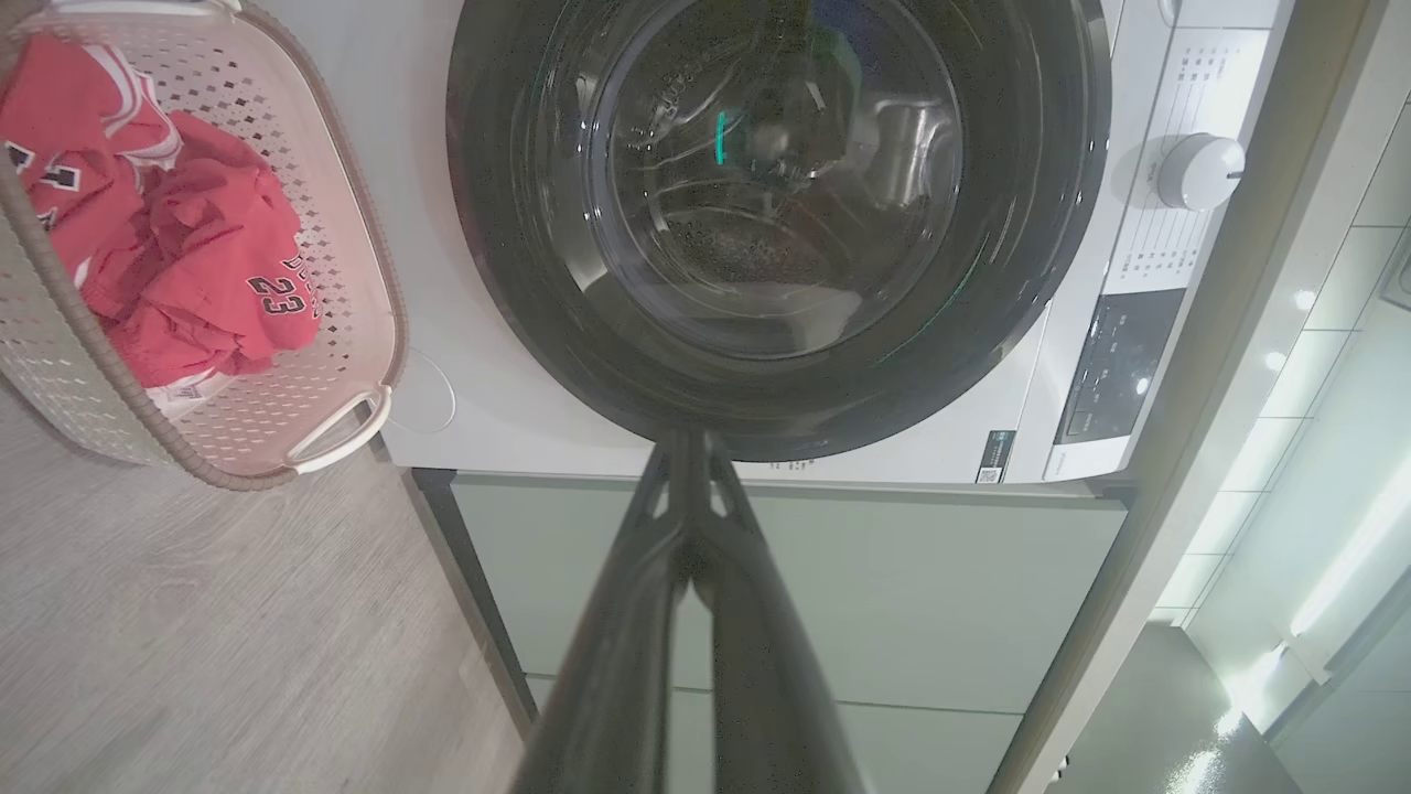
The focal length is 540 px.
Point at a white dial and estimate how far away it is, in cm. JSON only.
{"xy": [1203, 169], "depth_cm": 39.6}
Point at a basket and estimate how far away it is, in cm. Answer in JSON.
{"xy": [227, 64], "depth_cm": 37.0}
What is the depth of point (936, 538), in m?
0.64
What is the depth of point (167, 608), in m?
0.43
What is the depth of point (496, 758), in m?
0.99
